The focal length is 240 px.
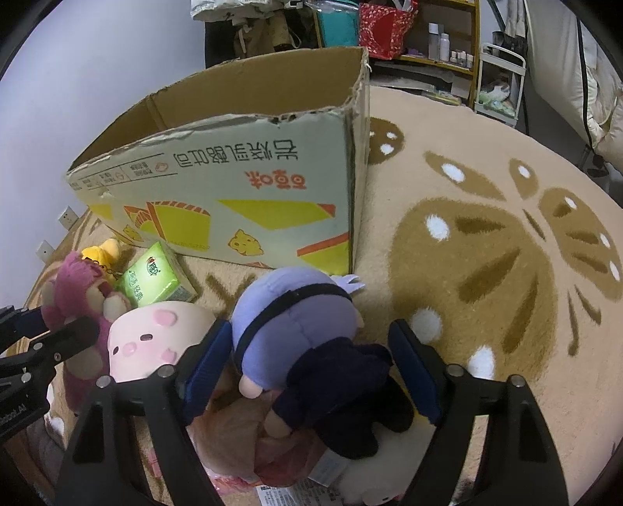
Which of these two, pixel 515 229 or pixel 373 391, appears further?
pixel 515 229

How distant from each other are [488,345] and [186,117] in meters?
0.344

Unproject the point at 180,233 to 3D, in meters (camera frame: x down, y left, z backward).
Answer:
(-0.017, 0.089, -0.149)

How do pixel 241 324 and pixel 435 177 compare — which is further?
pixel 435 177

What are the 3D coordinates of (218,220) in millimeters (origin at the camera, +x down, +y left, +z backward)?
(-21, 50, -124)

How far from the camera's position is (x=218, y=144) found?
0.078 meters

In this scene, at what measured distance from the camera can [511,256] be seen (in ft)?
0.453

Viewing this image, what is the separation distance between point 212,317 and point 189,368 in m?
0.060

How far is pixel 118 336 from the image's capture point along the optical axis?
93 mm

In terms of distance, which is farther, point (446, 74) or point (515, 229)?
point (446, 74)

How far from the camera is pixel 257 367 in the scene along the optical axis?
9.2 centimetres

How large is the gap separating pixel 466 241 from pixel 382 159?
0.377 feet

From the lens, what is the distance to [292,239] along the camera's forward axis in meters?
0.125

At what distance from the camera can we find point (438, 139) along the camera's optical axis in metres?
0.232

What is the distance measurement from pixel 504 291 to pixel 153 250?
25.5cm

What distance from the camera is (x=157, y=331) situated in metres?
0.096

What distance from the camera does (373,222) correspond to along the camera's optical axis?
17.4cm
